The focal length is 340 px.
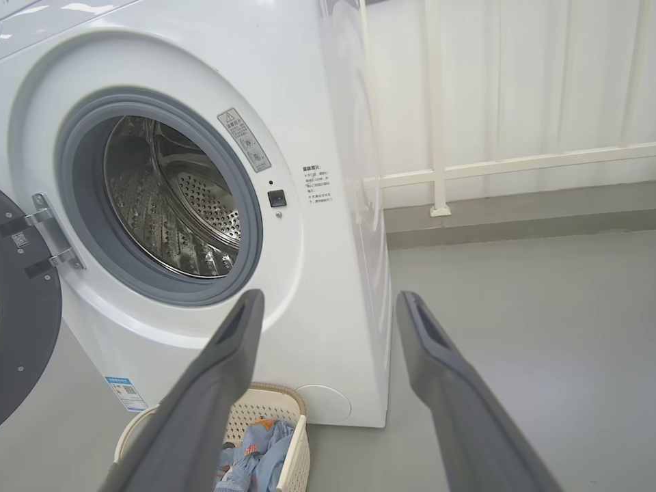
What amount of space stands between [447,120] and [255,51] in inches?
35.58

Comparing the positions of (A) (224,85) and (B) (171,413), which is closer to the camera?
(B) (171,413)

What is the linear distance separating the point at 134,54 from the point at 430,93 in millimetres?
862

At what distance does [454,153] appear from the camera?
1135 millimetres

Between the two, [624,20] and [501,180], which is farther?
[501,180]

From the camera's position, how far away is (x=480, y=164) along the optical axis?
3.626 feet

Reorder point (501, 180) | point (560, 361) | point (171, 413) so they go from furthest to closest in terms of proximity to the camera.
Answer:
1. point (501, 180)
2. point (560, 361)
3. point (171, 413)

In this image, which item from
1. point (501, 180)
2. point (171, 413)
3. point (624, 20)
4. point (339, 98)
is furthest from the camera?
point (501, 180)

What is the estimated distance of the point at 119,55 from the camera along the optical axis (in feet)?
1.229

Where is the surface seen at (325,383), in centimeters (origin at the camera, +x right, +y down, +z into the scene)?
(-0.6, 22.5, 54.6)

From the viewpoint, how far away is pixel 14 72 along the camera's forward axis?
15.50 inches

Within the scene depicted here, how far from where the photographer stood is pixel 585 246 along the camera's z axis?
98.9 centimetres

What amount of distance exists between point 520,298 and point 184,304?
774 millimetres

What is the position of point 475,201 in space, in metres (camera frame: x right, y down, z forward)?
(0.537, -0.162, 1.244)

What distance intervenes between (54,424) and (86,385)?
0.120m

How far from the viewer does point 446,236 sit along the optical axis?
1.116m

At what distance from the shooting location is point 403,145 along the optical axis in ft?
3.671

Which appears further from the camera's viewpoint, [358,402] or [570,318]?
[570,318]

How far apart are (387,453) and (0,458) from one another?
2.703 ft

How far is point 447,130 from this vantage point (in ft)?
3.618

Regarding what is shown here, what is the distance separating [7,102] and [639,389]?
1.068 meters

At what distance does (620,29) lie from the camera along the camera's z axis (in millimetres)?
894

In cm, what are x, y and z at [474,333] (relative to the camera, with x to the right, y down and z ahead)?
(33.0, 20.0, 76.8)
